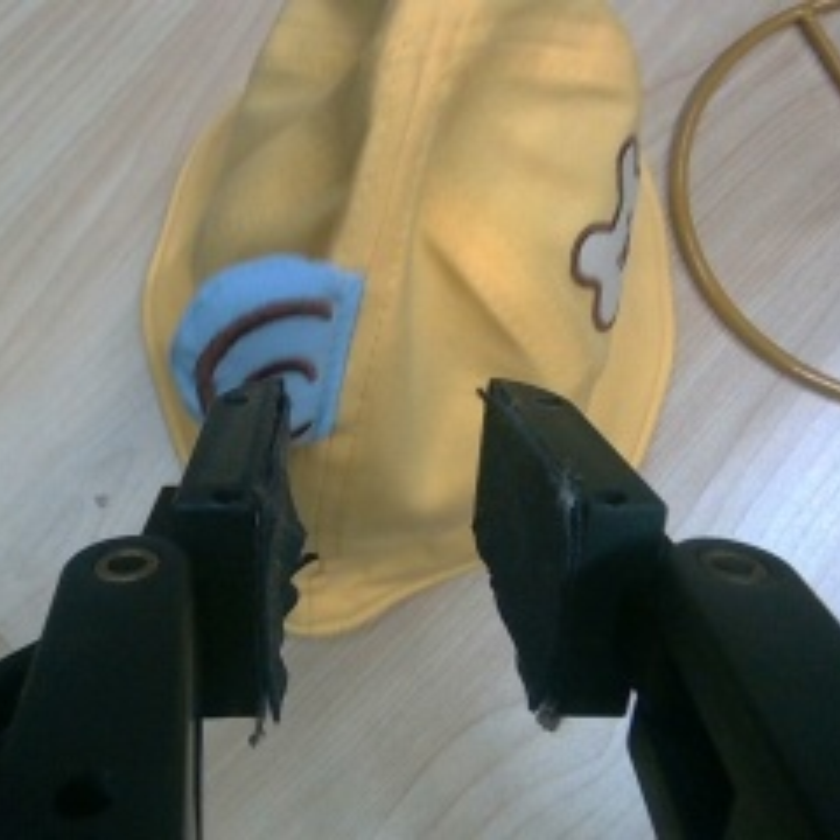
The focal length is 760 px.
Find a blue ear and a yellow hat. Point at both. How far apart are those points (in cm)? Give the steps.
Blue ear: pixel (271, 313), depth ≈ 16.2 cm
Yellow hat: pixel (411, 253), depth ≈ 16.6 cm
Gap across the image ≈ 3.3 cm
Depth gap = 16.6 − 16.2 = 0.4 cm
Total distance = √(gap across the image² + depth gap²) = √(3.3² + 0.4²) = 3.3 cm
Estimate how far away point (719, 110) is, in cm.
27.6
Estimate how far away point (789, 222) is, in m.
0.266
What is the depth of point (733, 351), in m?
0.260
